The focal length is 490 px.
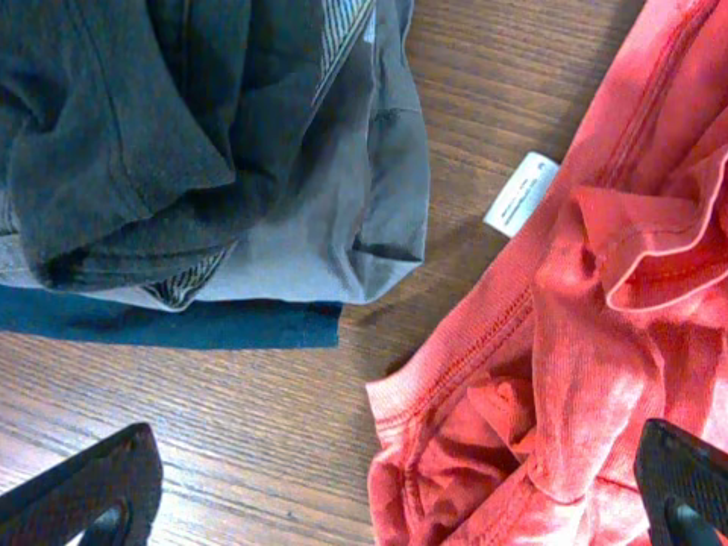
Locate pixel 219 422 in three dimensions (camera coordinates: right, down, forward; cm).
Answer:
(-5.9, 6.2, 20.8)

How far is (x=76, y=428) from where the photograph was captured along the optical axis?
0.219 metres

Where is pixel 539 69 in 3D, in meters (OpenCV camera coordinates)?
(0.069, -0.081, 0.190)

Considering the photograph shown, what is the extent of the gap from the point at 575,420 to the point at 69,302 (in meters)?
0.184

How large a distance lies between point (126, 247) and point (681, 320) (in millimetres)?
160

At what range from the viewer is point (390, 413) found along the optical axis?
0.182 metres

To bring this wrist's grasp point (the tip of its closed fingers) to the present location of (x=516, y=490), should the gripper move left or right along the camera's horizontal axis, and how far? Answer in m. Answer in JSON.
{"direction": "right", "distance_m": 0.041}

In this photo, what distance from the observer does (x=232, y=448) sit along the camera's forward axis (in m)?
0.207

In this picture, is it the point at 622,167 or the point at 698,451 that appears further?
the point at 622,167

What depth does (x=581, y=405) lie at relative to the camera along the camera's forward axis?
0.448 ft

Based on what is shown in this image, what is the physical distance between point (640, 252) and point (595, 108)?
2.72 inches

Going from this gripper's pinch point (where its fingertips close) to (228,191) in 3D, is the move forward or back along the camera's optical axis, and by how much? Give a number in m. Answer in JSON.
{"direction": "forward", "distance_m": 0.034}

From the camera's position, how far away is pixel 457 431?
18.1cm

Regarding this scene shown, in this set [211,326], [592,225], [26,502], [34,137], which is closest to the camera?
[26,502]

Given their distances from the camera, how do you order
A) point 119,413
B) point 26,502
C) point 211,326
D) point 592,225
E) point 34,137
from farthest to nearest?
point 119,413
point 211,326
point 592,225
point 34,137
point 26,502

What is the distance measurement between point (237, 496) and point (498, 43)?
0.213 m

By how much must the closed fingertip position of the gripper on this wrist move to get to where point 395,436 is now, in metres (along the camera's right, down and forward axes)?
(0.005, 0.027, 0.089)

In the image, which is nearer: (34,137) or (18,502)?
(18,502)

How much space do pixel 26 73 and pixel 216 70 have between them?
0.192 feet

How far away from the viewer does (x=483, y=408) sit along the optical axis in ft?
0.567

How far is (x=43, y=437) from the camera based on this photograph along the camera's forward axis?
22.2cm

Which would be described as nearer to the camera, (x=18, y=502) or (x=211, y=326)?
(x=18, y=502)

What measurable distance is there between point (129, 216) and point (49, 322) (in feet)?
0.361

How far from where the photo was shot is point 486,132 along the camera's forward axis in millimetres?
193

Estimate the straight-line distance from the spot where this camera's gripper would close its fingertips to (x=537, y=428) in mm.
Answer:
71

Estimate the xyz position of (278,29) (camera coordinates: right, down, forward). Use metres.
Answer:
(-0.024, -0.069, 0.140)

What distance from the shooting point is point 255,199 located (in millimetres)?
134
